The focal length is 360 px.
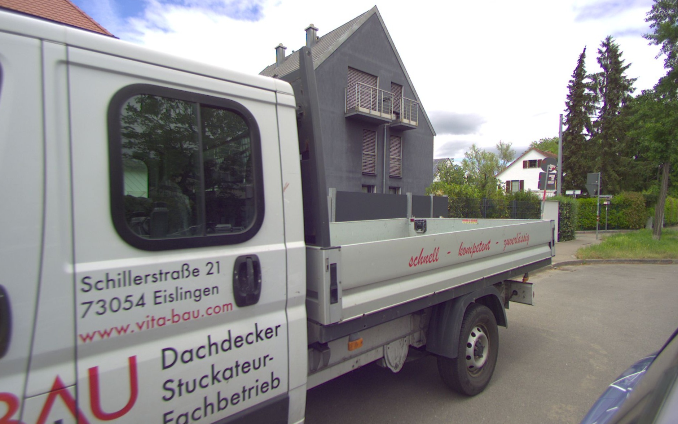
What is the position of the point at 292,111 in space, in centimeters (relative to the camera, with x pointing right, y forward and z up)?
(-25, 186, 50)

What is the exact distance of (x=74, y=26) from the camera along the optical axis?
1228mm

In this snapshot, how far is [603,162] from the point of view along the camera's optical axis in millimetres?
29096

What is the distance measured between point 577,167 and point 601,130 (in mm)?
3798

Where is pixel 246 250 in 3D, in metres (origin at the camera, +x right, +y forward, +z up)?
(-0.99, 3.81, -0.39)

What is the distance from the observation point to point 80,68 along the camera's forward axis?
4.10 feet

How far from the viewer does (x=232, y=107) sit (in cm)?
165

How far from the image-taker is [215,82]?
1.44 meters

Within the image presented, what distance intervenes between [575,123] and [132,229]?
35711 millimetres

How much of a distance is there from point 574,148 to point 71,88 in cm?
3522

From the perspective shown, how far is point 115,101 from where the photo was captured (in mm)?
1287

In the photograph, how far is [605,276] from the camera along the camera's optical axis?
27.8ft

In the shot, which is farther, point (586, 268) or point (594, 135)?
point (594, 135)

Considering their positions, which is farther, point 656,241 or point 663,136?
point 663,136

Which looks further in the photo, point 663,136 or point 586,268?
point 663,136

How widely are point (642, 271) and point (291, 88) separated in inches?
435

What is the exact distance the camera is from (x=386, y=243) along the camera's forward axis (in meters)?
4.75

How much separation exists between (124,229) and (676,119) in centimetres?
1759

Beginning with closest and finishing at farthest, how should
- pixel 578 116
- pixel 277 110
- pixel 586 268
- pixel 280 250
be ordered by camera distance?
1. pixel 277 110
2. pixel 280 250
3. pixel 586 268
4. pixel 578 116

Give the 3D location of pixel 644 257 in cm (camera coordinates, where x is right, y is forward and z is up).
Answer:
(927, 1104, -132)

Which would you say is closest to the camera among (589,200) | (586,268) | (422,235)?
(422,235)

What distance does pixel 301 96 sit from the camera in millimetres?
1869

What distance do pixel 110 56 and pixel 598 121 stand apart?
36.6 meters
